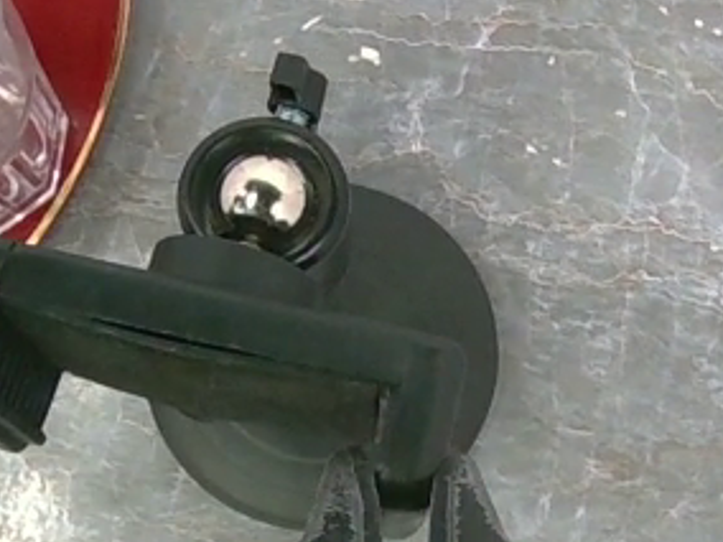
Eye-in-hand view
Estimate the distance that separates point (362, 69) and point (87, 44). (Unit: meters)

Approximately 0.091 meters.

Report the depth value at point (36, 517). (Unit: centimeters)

31.8 centimeters, roughly.

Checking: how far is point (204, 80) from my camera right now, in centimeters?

Maybe 34.9 centimeters.

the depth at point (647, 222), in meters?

Roughly 0.337 meters.

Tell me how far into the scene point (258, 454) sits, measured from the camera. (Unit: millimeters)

Somewhere near 307 millimeters.

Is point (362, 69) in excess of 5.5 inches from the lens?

yes

